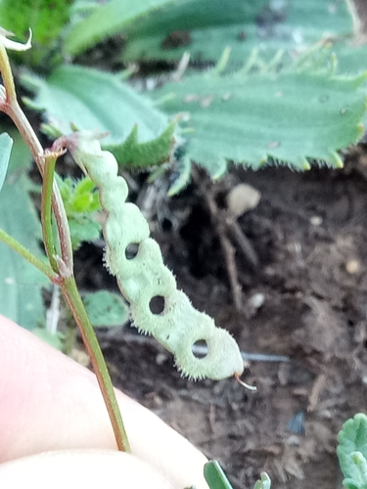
What's the distance from my viewpoint to the green stem @ (x=97, y=361)?
[a] 2.2 inches [b] 3.1 inches
b

What's the real length of the notched pod segment, longest dimension?
[a] 1.0 inches [b] 0.5 inches
a

Which has more distance from the camera: the small pebble @ (x=243, y=199) or the notched pod segment?
[a] the small pebble [b] the notched pod segment
a

I'd like the distance from the camera to the small leaf @ (x=80, y=209).
[a] 17.5 inches [b] 1.8 inches [c] 3.9 inches [d] 8.2 inches
c

